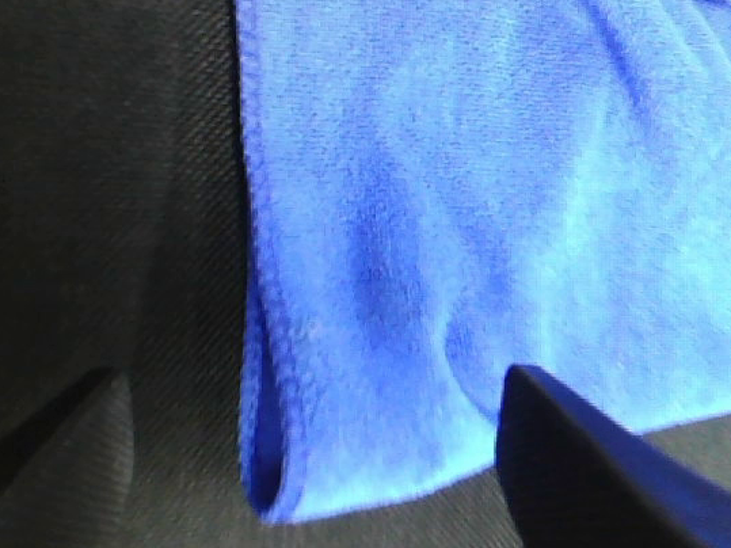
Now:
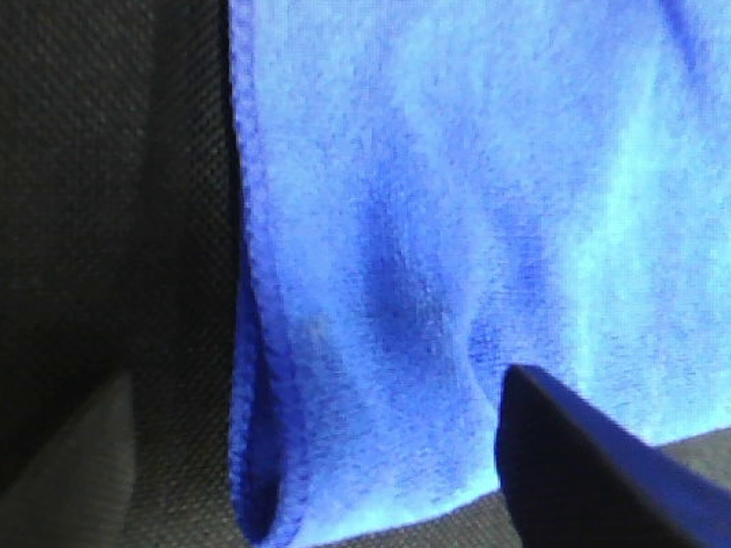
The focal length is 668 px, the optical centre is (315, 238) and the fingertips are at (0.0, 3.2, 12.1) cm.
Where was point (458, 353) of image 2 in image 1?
[435, 351]
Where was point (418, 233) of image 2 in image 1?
[399, 247]
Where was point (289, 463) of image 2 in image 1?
[290, 443]
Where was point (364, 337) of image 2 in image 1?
[354, 336]
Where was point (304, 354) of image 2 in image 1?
[302, 351]
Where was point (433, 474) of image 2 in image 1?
[415, 455]
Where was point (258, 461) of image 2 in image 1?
[264, 446]
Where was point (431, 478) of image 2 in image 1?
[414, 459]
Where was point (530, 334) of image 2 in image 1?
[499, 334]
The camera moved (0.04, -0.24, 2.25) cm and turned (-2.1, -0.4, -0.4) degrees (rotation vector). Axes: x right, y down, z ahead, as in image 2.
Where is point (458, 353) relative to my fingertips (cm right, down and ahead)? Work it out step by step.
Same point in image 1: (435, 351)
Lens distortion: small
Without the rotation = (435, 351) rotated by (2.1, 0.4, 0.4) degrees = (438, 327)
Disparity in y = 327 - 353 = -26 px
Pixels from centre = 327 - 238 = 89 px
Depth = (focal length * move down - pixels from centre * move ahead) / disparity = (668 * (-0.24) - 89 * 2.25) / (-26) = (-160.32 - 200.25) / (-26) = -360.57 / (-26) = 13.9 cm
Right of the camera = (x - centre x) * depth / focal length = (458 - 315) * 13.9 / 668 = 3.0 cm
Down from the camera = (y - centre y) * depth / focal length = (353 - 238) * 13.9 / 668 = 2.4 cm
From the fingertips = (right, down, depth) - fingertips = (3.0, 2.4, 13.9) - (0.0, 3.2, 12.1) = (3.0, -0.8, 1.8) cm
Between the fingers? no
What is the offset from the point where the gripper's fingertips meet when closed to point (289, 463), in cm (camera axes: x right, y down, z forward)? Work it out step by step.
Same point in image 1: (290, 443)
Lens distortion: small
Without the rotation = (290, 443) rotated by (2.1, 0.4, 0.4) degrees = (294, 416)
Disparity in y = 416 - 463 = -47 px
Pixels from centre = 416 - 238 = 178 px
Depth = (focal length * move down - pixels from centre * move ahead) / disparity = (668 * (-0.24) - 178 * 2.25) / (-47) = (-160.32 - 400.5) / (-47) = -560.82 / (-47) = 11.9 cm
Right of the camera = (x - centre x) * depth / focal length = (289 - 315) * 11.9 / 668 = -0.5 cm
Down from the camera = (y - centre y) * depth / focal length = (463 - 238) * 11.9 / 668 = 4.0 cm
From the fingertips = (right, down, depth) - fingertips = (-0.5, 4.0, 11.9) - (0.0, 3.2, 12.1) = (-0.5, 0.8, -0.2) cm
Between the fingers? yes
